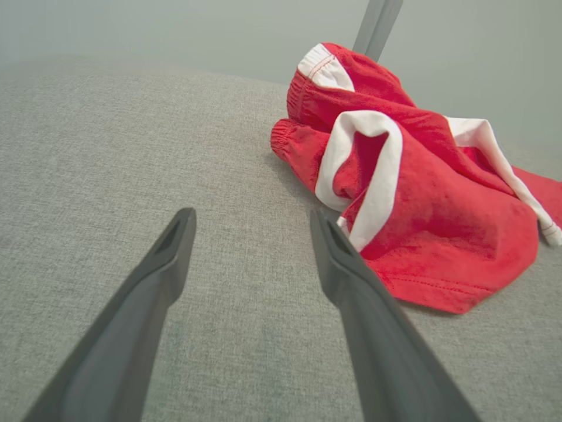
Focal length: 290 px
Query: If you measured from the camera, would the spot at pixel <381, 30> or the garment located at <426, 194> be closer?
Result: The garment located at <426, 194>
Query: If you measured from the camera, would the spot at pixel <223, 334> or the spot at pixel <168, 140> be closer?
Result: The spot at pixel <223, 334>
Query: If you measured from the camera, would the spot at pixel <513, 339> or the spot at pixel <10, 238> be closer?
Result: The spot at pixel <10, 238>
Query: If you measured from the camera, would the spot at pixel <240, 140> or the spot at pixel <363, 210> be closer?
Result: The spot at pixel <363, 210>
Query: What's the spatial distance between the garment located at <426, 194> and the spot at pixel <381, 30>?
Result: 0.568 m
